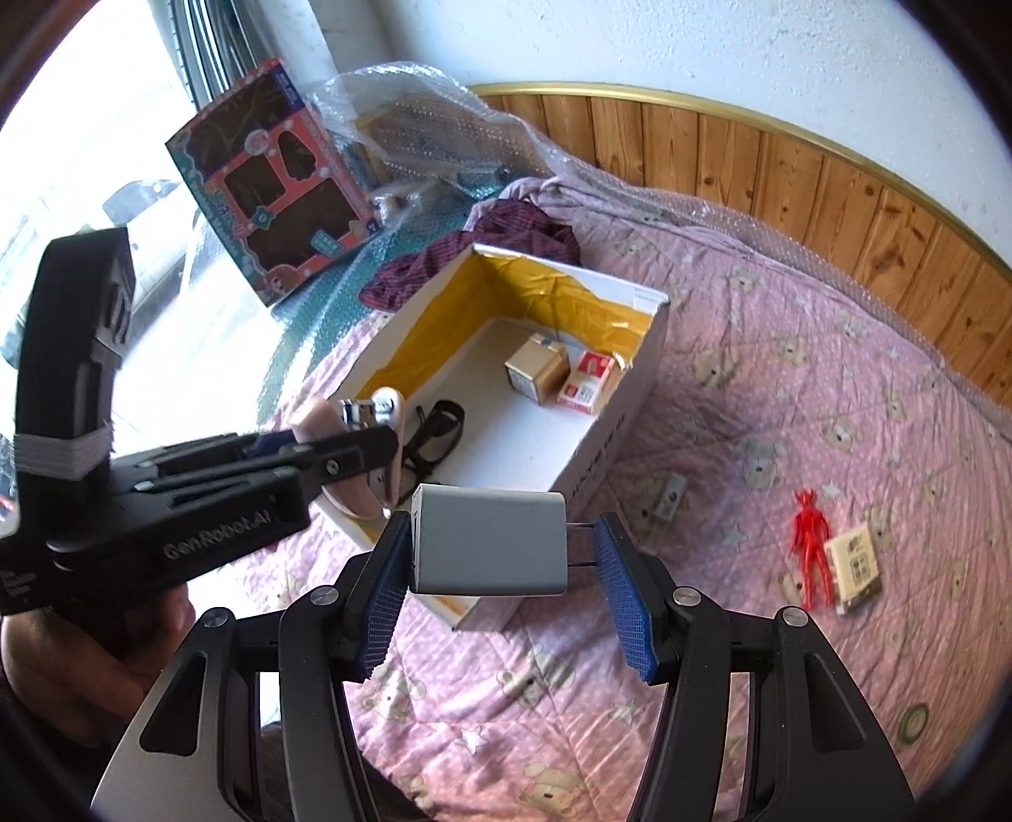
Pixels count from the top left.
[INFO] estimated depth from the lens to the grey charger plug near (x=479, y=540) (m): 0.10
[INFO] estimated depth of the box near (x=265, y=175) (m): 0.54
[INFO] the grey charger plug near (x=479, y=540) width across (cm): 3
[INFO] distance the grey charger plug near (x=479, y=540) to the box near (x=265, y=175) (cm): 81
